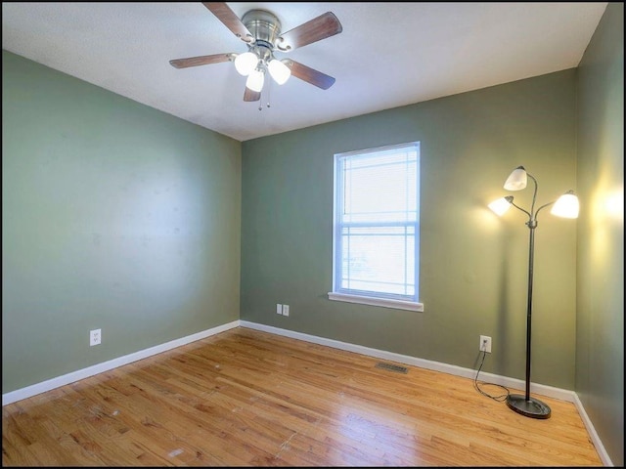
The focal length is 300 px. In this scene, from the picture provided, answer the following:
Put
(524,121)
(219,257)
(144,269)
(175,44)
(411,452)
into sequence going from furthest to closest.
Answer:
(219,257)
(144,269)
(524,121)
(175,44)
(411,452)

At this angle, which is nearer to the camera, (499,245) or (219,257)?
(499,245)

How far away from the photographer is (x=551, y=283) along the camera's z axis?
86.5 inches

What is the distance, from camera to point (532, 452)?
5.32 feet

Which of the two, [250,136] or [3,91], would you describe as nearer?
[3,91]

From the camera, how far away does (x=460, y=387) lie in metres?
2.31

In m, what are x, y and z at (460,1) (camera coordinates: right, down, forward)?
(0.77, -1.22, 1.58)

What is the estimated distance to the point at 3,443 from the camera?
1.64m

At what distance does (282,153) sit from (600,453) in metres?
3.40

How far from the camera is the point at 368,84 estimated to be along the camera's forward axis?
2.40 m

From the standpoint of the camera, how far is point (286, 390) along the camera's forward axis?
7.42ft

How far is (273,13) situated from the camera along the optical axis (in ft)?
5.51

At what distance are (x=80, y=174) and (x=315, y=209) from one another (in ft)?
6.79

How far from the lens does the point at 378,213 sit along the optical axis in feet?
9.63

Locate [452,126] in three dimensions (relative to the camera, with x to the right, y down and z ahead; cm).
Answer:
(118, -91, 255)

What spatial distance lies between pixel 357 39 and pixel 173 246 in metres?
2.48

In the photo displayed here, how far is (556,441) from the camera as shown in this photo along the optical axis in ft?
5.62

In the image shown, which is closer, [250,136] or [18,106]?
[18,106]

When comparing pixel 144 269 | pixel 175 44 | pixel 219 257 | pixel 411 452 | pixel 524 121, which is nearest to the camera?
pixel 411 452

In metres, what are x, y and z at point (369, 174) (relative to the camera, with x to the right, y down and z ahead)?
(0.56, -0.60, 3.00)

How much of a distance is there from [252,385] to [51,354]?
4.93 feet

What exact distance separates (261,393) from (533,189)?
8.29ft

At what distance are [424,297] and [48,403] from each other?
9.52ft
